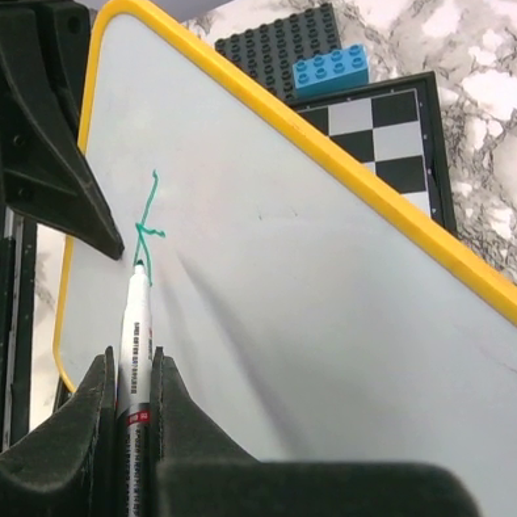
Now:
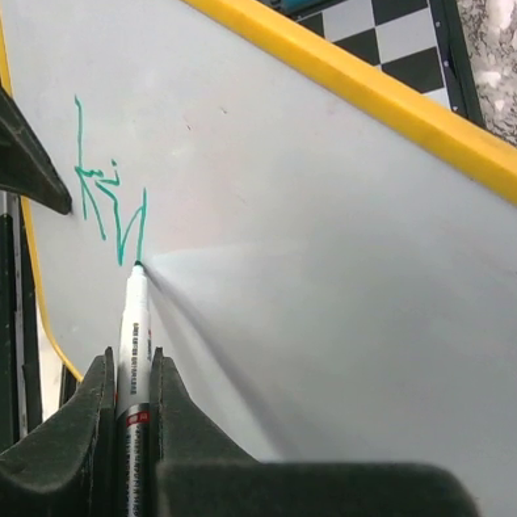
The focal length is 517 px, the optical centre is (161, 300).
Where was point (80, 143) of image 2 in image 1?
[148, 207]
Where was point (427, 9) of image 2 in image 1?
[417, 122]
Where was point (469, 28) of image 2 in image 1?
[449, 143]
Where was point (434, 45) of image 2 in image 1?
[421, 154]
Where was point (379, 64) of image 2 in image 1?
[373, 162]
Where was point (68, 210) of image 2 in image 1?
[119, 256]
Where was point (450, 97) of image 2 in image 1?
[430, 200]
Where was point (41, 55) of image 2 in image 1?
[125, 137]
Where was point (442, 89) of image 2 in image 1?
[424, 193]
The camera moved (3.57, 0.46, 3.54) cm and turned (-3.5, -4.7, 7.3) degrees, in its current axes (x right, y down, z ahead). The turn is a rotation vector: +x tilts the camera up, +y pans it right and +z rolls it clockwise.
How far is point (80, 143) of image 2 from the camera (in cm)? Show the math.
In image 1: (148, 207)
Lens distortion: small
Without the rotation = (148, 207) rotated by (3.5, 4.7, -7.3) degrees = (177, 174)
Parallax in x = 177 - 80 = 97 px
Pixels from centre = 177 - 161 = 16 px
Depth = (focal length * move right - pixels from centre * move ahead) / parallax = (517 * 3.57 - 16 * 3.54) / 97 = (1845.69 - 56.64) / 97 = 1789.05 / 97 = 18.4 cm
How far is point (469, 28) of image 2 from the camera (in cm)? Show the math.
In image 1: (449, 143)
Lens distortion: small
Without the rotation = (449, 143) rotated by (3.5, 4.7, -7.3) degrees = (488, 58)
Parallax in y = 58 - 28 = 30 px
Pixels from centre = 58 - 300 = -242 px
Depth = (focal length * move down - pixels from centre * move ahead) / parallax = (517 * 0.46 - (-242) * 3.54) / 30 = (237.82 - (-856.68)) / 30 = 1094.5 / 30 = 36.5 cm
